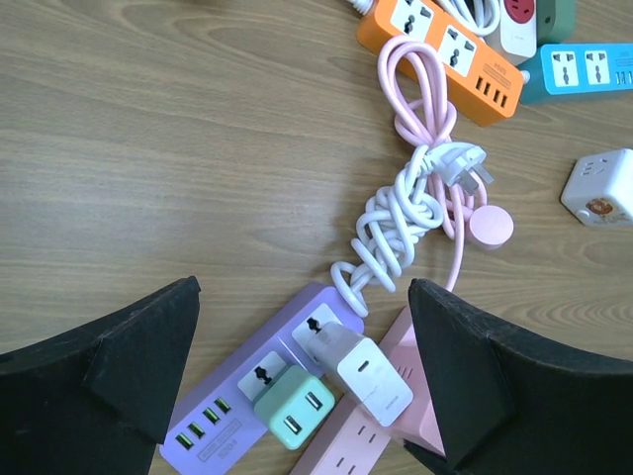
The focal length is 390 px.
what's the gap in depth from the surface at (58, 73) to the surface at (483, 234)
8.3 centimeters
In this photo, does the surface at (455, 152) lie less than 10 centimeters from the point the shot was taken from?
Nope
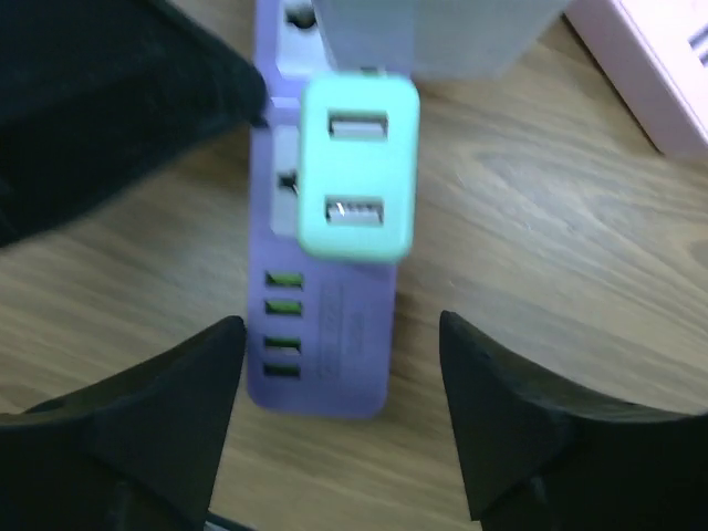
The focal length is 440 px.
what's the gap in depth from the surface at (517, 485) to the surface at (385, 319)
6.2 centimeters
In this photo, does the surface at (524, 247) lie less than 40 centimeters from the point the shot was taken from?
Yep
